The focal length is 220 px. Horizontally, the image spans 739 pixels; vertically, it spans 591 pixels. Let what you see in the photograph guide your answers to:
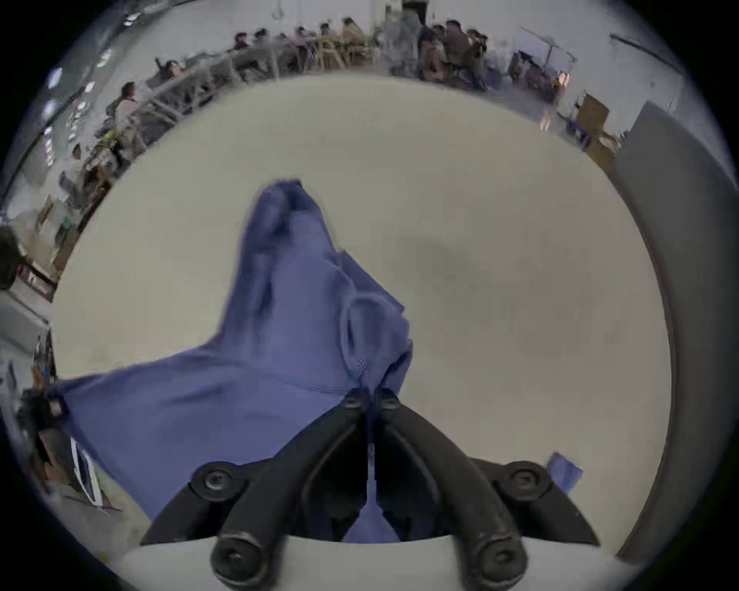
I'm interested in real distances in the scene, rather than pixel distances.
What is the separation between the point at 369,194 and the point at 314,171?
10.0cm

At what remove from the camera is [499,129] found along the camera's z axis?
1.337 feet

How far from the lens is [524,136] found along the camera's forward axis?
41.6 cm

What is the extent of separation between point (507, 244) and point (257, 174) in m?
0.382

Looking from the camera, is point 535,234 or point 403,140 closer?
point 535,234

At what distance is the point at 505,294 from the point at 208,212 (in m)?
0.426

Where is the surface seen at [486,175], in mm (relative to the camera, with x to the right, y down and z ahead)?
(196, -201, 295)

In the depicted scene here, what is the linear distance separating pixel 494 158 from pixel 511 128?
0.316 meters

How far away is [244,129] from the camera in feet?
1.238

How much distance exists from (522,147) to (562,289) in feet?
1.325

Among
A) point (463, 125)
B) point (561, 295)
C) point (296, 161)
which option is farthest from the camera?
point (463, 125)

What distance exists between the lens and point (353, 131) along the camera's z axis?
339mm

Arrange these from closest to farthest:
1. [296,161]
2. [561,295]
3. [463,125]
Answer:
[561,295] < [296,161] < [463,125]

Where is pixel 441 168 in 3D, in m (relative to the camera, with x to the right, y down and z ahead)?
(0.112, -0.199, 0.293)

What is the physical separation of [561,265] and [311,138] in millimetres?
469

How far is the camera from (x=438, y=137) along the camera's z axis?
34.0 cm

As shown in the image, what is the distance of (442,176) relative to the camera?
0.284 meters

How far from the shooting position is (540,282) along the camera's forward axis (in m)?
0.233

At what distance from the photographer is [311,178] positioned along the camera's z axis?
0.275 meters

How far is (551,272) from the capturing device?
0.236 m

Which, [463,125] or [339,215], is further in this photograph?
[463,125]

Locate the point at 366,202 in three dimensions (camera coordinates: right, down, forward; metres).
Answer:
(-0.003, -0.116, 0.256)

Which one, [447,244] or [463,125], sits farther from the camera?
[463,125]
